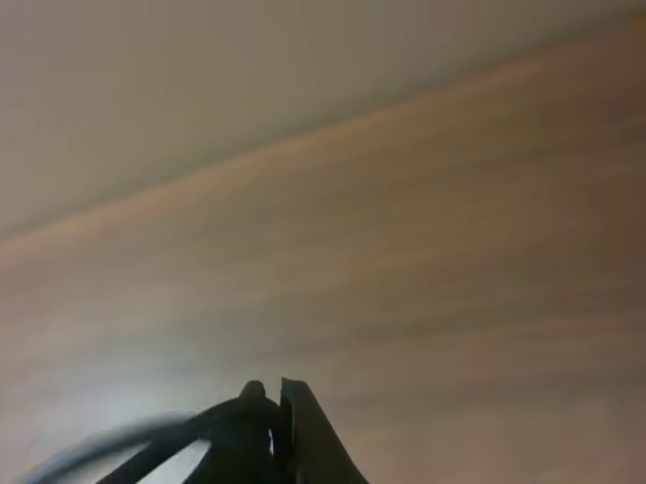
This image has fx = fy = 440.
Work out how far pixel [464, 191] is from the camera's viewpoint. In cm, please. Leave out the unit. 33.9
is pixel [74, 239] nearer to camera compared to pixel [249, 355]
Reply YES or NO. NO
From this vantage point, how far off is pixel [205, 79] in cm? Leave out the unit. 39.7
Need to know the nearer one: pixel [525, 262] or pixel [580, 27]. pixel [525, 262]
Work out how far pixel [50, 182] is from the camera's viewpoint. In cm, please. Leave out the unit. 48.2
